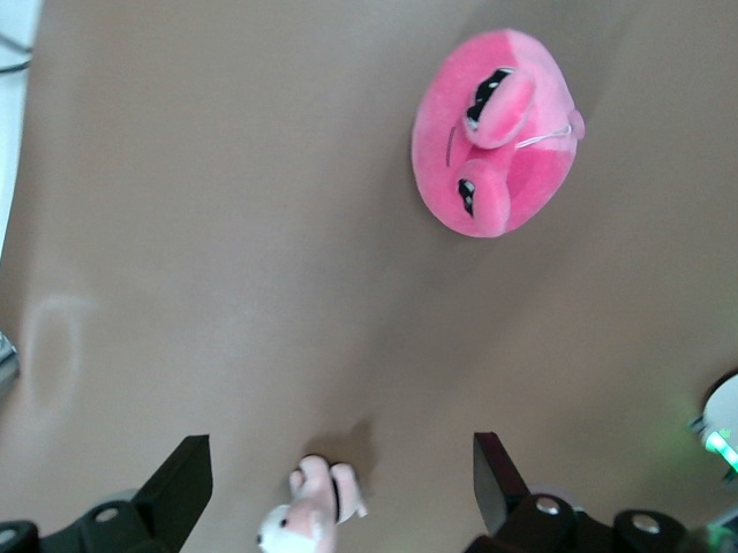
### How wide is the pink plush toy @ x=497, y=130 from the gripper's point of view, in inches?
Best guess: 5.8 inches.

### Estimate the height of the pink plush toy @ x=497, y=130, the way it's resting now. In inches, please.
It's 7.2 inches tall.

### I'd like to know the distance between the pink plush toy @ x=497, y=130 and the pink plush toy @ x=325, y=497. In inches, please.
That's roughly 23.3 inches.

